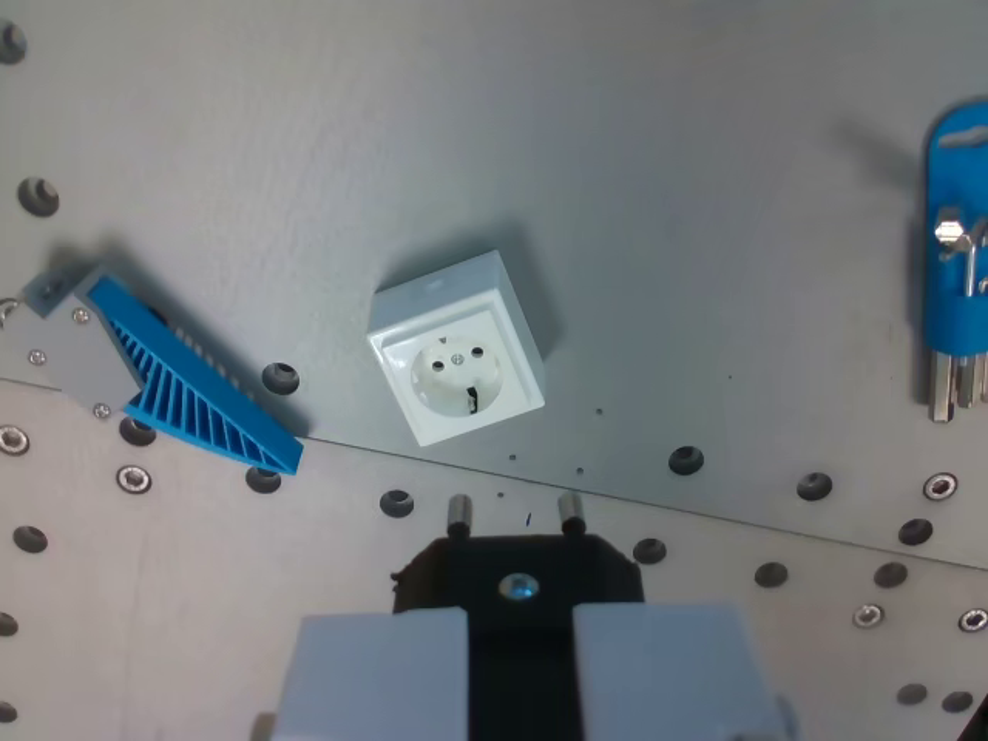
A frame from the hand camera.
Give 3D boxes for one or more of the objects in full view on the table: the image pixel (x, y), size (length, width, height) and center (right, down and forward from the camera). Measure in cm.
- white power socket: [454, 346]; [6.5, 6.4, 5.0]; [-1.5, -1.3, 42.2] cm
- blue plastic bracket: [182, 397]; [12.2, 3.7, 3.3]; [-14.9, 1.0, 44.4] cm

